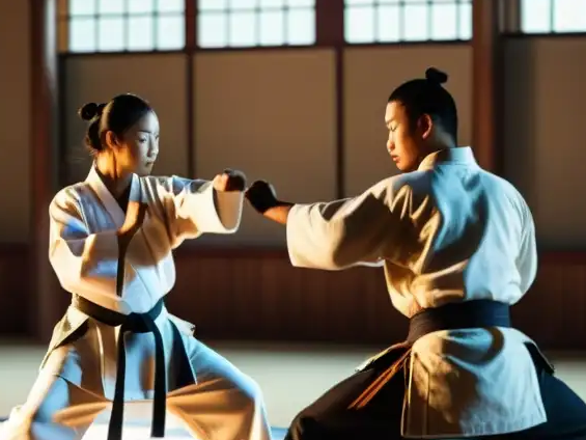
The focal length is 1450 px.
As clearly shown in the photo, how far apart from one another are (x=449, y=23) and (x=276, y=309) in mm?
1791

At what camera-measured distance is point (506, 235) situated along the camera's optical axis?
3.22m

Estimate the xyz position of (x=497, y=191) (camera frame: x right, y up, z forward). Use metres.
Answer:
(0.46, 0.06, 3.24)

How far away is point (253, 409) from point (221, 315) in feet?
13.7

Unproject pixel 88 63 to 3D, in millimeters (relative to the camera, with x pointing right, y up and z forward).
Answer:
(-1147, 875, 8144)

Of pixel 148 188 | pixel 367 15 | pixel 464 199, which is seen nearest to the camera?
pixel 464 199

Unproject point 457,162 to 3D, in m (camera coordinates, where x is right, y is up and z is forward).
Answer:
(0.37, 0.13, 3.25)

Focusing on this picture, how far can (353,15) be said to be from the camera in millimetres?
7773

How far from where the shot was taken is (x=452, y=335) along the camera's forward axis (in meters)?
3.18

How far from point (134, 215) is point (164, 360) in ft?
1.24

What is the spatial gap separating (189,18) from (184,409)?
14.7ft

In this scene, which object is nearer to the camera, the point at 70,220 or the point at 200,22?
the point at 70,220

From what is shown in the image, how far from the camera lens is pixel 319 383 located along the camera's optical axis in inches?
252

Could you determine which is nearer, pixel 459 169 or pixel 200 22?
pixel 459 169

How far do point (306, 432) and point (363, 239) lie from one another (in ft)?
1.45

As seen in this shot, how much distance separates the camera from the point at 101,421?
5.50 metres

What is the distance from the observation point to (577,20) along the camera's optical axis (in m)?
7.47

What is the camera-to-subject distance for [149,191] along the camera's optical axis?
3.77 meters

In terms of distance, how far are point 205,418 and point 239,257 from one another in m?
4.09

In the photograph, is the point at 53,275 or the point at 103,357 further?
the point at 53,275

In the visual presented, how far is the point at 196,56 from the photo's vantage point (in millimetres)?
7991

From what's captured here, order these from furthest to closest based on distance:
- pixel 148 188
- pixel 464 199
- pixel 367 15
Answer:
1. pixel 367 15
2. pixel 148 188
3. pixel 464 199

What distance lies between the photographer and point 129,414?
4.38m
